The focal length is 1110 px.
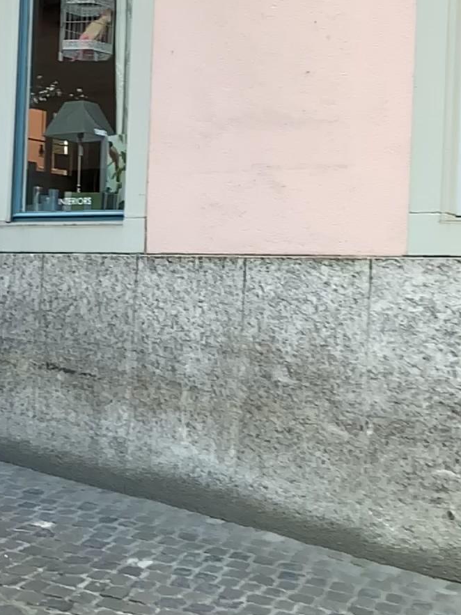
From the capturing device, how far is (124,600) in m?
3.88

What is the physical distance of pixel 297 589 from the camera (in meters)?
4.15

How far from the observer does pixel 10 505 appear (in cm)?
488

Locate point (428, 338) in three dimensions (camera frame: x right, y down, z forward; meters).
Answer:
(0.79, 0.12, 4.52)

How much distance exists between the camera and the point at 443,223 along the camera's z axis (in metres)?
4.56

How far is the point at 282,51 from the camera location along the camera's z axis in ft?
16.2

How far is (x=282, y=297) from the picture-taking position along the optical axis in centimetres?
487

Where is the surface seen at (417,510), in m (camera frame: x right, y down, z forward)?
(0.74, 0.81, 4.50)

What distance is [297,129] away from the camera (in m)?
4.90

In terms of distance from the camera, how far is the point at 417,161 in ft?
15.0

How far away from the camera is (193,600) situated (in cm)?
394
